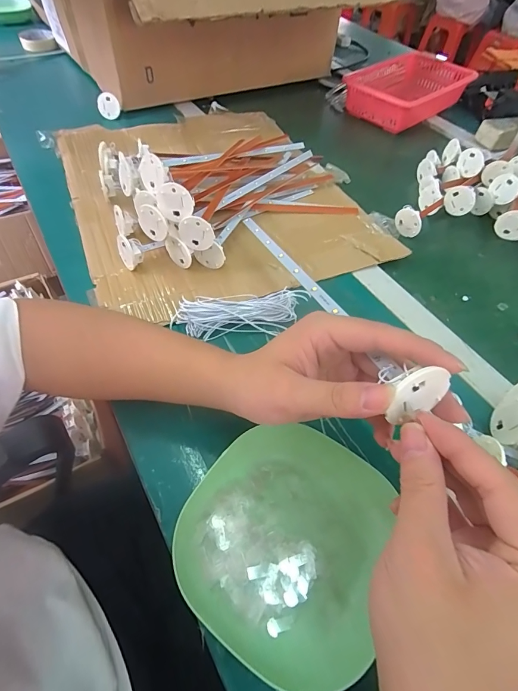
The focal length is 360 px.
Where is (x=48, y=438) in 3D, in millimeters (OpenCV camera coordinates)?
(-268, 119, 459)

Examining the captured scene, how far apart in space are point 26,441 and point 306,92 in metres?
0.89

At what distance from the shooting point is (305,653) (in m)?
0.22

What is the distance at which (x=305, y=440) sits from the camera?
0.948 ft

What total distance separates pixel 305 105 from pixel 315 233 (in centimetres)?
51.4

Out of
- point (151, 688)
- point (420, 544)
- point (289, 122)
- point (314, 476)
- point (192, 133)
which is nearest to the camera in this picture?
point (420, 544)

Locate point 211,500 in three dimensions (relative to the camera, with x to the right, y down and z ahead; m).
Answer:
(-0.035, 0.115, 0.267)

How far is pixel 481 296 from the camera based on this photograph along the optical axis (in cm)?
44.5

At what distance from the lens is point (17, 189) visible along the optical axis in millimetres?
1339

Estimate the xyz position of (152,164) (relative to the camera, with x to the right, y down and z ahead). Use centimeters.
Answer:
(-11.3, -19.1, 38.3)

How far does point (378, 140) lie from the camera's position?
73.8 centimetres

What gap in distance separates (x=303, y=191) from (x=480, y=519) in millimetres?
477

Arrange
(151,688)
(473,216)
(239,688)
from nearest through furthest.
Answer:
1. (239,688)
2. (151,688)
3. (473,216)

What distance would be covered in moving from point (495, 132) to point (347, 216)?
40.3cm

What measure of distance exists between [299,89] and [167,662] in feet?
3.54

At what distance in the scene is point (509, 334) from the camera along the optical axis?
1.332 ft

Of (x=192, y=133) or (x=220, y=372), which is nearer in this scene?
(x=220, y=372)

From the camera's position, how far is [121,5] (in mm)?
540

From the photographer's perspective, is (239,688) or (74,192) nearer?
(239,688)

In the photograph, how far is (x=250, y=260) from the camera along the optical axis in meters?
0.43

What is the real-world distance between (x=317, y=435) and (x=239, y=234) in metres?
0.29

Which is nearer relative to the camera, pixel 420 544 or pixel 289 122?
pixel 420 544

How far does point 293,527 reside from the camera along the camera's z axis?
0.27 metres
